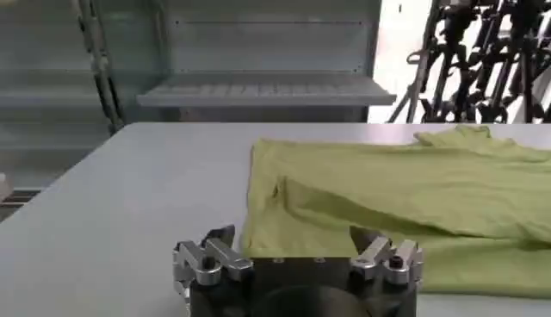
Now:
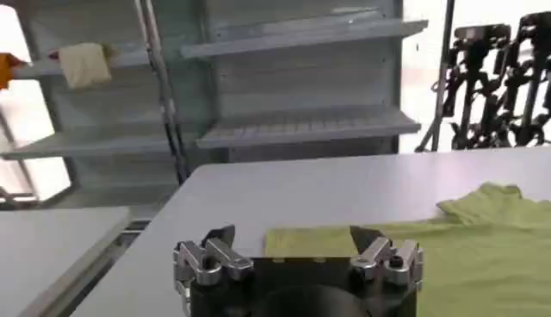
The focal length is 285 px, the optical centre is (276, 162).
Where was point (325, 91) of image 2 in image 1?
[293, 53]
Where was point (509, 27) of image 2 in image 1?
out of view
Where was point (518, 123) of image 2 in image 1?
[487, 103]
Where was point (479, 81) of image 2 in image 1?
[456, 55]
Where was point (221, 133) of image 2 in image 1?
[170, 90]
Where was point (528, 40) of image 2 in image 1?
[508, 16]
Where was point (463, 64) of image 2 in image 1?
[443, 34]
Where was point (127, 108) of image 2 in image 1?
[52, 51]
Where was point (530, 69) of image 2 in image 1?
[506, 47]
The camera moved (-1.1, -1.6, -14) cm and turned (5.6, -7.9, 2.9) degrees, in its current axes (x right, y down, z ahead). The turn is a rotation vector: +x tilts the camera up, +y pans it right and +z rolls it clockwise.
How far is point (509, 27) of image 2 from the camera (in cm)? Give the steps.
In image 1: out of view, so can't triangulate
Depth ≈ 98.0 cm
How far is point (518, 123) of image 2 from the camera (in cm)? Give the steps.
In image 1: (487, 103)
Lens distortion: small
Corrected for the turn = (487, 103) rotated by (-5.6, 7.9, -2.9) degrees = (547, 114)
Shift in x = 547 − 518 = 29 px
Pixels from centre = 547 − 276 = 271 px
Depth = (focal length × move right − pixels from centre × move ahead) / shift = (285 × (-1.1) − 271 × (-14)) / 29 = (-313.5 − (-3794)) / 29 = 3480.5 / 29 = 120.0 cm
